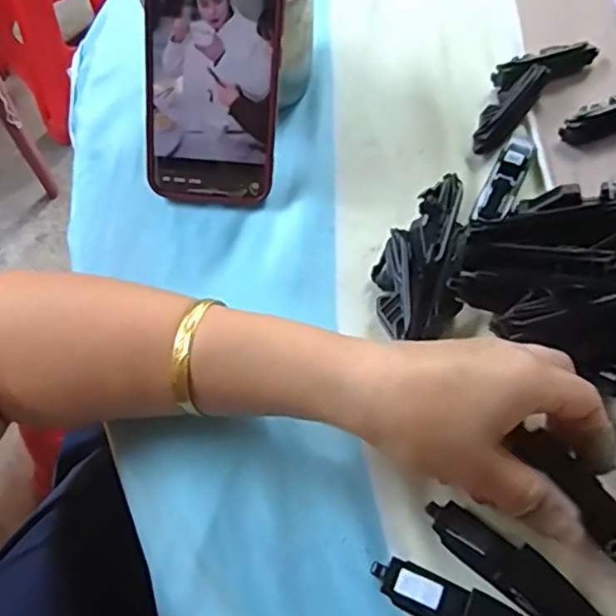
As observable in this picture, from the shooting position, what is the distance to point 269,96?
35.8 cm

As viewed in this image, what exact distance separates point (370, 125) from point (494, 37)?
0.422 ft

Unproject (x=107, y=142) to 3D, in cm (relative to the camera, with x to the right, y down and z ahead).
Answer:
(-13.6, -11.2, 41.7)

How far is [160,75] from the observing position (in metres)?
0.356

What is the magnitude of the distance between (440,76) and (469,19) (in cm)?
6.7

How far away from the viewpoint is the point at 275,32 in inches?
13.51

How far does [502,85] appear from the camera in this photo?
437 mm

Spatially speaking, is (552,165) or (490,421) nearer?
(490,421)

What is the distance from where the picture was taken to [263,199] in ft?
1.277

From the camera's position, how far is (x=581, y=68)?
1.508 feet

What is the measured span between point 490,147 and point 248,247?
172 millimetres

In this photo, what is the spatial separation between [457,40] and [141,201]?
26.1cm

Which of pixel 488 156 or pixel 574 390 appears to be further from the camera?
pixel 488 156

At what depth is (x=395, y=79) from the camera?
44.6 cm

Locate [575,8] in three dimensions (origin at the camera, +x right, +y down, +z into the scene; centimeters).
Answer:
(20.3, -22.9, 49.5)

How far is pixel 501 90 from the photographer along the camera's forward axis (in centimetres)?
43.5

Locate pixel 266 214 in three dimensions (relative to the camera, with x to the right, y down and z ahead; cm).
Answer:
(-2.6, -5.8, 38.9)

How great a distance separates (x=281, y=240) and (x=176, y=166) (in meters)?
0.079

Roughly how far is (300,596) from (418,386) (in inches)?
4.37

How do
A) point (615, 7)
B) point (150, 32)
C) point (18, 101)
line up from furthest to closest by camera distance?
point (18, 101), point (615, 7), point (150, 32)

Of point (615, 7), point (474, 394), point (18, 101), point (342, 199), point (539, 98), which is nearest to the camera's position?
point (474, 394)

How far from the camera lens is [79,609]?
0.369 m
